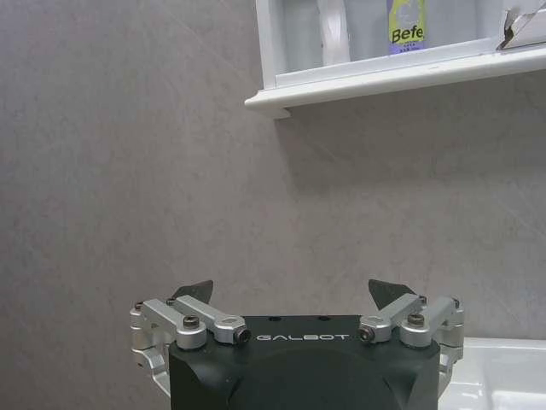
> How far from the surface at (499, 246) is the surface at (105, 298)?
73 centimetres
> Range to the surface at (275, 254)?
58 centimetres
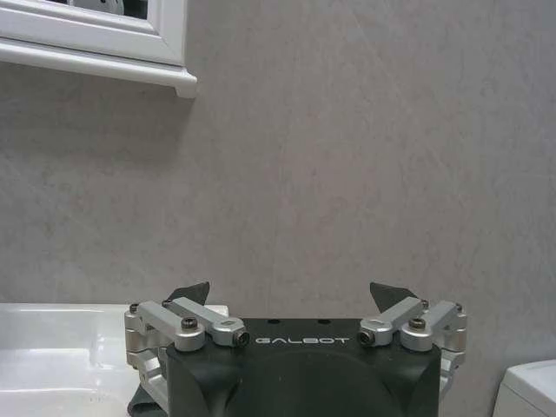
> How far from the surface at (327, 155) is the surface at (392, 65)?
20 centimetres
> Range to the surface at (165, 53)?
43 centimetres
